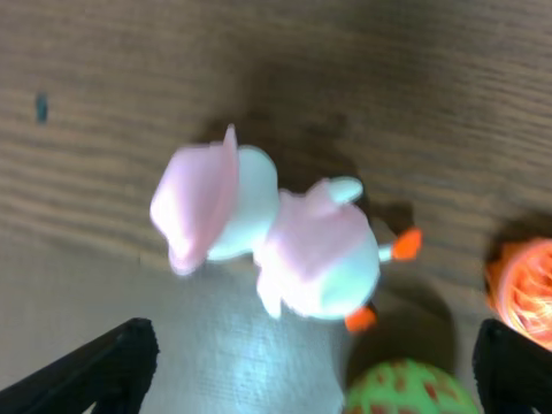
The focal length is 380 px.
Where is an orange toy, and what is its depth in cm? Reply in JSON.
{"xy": [550, 288], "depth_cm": 17.3}
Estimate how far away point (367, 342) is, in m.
0.201
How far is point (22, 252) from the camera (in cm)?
20.3
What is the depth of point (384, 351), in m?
0.201
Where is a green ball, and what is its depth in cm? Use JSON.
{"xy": [404, 386], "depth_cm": 15.9}
